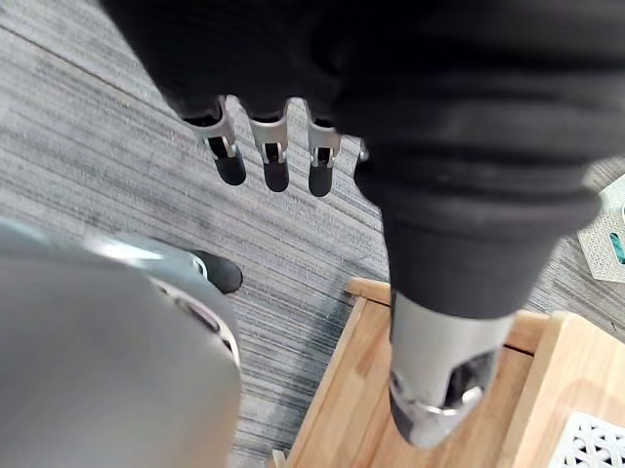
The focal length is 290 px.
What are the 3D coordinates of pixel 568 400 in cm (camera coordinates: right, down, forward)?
(17.5, 11.0, 20.5)

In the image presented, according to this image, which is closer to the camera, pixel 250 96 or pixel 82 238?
pixel 250 96

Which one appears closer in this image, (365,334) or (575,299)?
(365,334)

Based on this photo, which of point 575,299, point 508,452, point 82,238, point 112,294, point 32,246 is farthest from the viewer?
point 575,299

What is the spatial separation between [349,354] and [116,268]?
438 mm

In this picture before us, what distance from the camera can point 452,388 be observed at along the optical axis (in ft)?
0.28

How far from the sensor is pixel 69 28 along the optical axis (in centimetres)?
46.6

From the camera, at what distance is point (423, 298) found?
0.07 m

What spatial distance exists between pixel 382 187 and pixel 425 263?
0.02 meters

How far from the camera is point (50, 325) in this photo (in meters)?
0.15

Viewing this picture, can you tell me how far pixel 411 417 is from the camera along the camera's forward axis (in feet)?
0.31

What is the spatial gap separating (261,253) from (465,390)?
1.636ft

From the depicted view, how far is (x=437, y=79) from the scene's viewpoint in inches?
1.62

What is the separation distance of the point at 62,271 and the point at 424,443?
163 millimetres

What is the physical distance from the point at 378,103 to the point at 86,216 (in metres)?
0.58

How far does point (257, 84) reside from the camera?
6.6 centimetres

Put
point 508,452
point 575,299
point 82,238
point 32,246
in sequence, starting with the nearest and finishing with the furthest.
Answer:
point 32,246, point 508,452, point 82,238, point 575,299

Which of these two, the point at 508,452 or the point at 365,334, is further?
the point at 365,334

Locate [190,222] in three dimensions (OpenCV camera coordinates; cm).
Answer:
(-22.9, -3.7, 52.3)

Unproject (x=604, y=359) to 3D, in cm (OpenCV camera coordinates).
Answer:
(20.0, 8.1, 20.5)

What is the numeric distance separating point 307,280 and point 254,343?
0.510 ft

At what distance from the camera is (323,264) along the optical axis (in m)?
0.59

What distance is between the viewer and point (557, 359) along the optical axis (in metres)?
0.22
